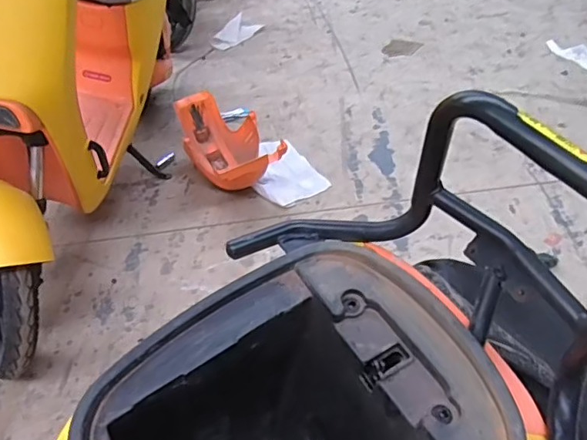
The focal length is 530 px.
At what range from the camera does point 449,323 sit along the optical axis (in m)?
0.42

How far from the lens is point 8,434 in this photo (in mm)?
1044

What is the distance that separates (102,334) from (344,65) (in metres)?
1.59

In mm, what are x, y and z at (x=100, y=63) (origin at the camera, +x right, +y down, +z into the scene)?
(-593, -481, 1606)

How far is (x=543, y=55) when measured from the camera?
228.9cm

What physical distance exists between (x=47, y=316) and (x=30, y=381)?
0.622 feet

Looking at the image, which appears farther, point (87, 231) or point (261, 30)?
point (261, 30)

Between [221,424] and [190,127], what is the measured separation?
1337 mm

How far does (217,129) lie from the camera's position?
1812mm

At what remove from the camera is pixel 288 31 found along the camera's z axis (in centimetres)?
276.4

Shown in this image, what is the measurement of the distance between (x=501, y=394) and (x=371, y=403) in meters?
0.10

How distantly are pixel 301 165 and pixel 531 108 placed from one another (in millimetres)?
896

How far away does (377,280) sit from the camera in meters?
0.46

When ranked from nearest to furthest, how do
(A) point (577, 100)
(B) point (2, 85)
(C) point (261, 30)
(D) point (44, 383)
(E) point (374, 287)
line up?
(E) point (374, 287) < (B) point (2, 85) < (D) point (44, 383) < (A) point (577, 100) < (C) point (261, 30)

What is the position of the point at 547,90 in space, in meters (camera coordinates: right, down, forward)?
(0.966, -0.494, 2.079)

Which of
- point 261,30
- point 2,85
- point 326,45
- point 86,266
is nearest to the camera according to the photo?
point 2,85

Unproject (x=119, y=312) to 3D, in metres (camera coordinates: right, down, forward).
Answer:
(-0.430, 0.229, 1.295)

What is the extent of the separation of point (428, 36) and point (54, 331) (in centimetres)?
209.1

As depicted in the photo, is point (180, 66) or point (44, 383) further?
point (180, 66)

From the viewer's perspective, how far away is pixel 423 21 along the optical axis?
8.865 ft

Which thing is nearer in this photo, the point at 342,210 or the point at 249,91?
the point at 342,210

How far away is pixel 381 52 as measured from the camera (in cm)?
243.5

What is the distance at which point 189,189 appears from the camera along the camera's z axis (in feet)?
5.51
